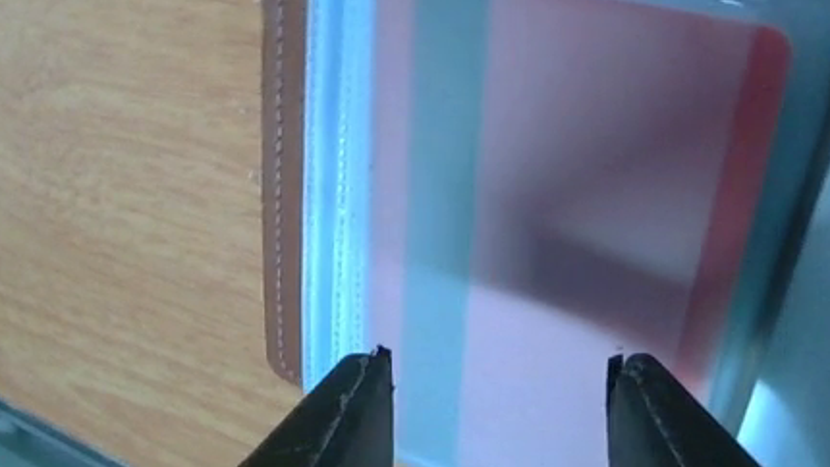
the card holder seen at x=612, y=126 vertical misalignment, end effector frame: Up 1.2 inches.
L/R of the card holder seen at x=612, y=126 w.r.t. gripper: Right.
